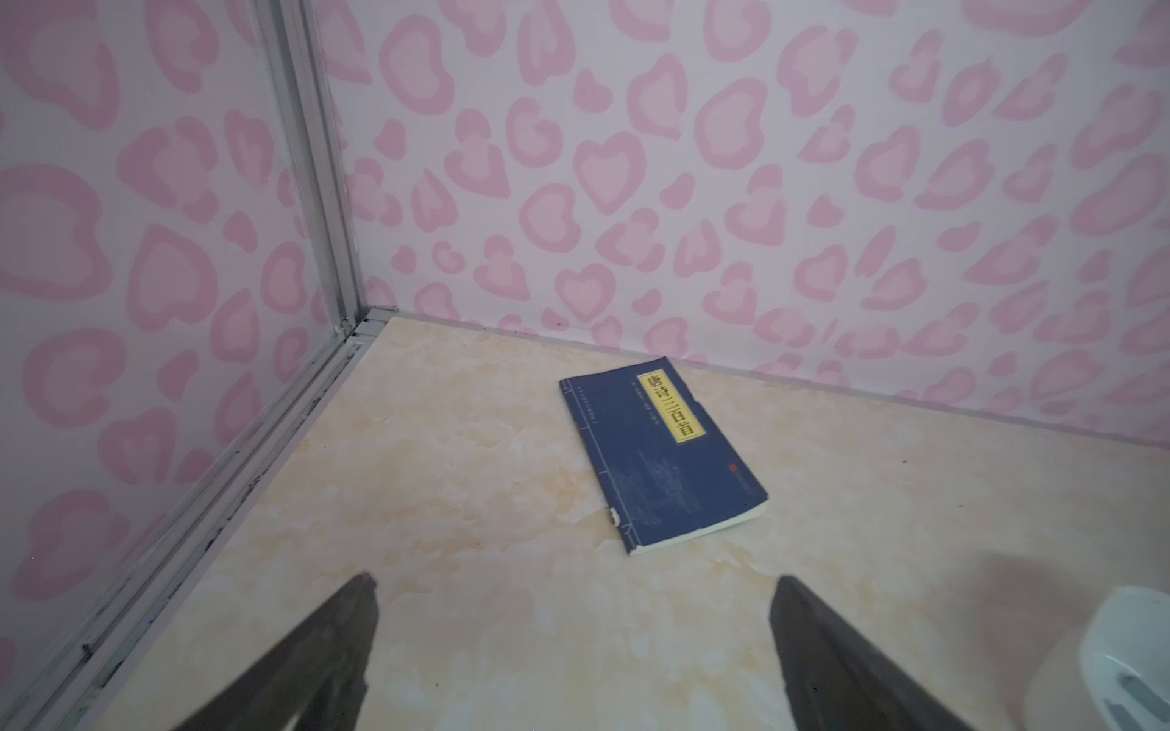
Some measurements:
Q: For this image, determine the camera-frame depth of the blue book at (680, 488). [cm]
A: approx. 36 cm
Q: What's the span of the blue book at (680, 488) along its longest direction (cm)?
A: approx. 18 cm
